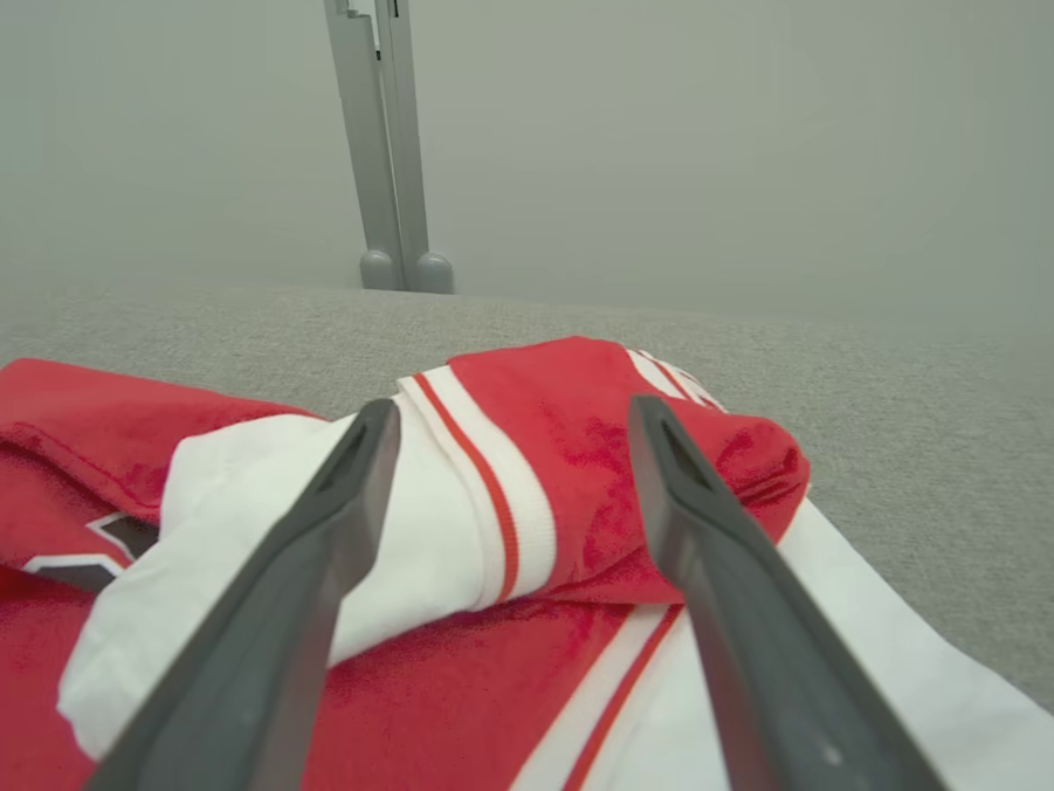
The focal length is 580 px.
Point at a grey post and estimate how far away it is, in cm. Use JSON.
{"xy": [379, 124], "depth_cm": 56.2}
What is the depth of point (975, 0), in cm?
42.1
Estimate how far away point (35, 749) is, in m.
0.141
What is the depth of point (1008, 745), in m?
0.143
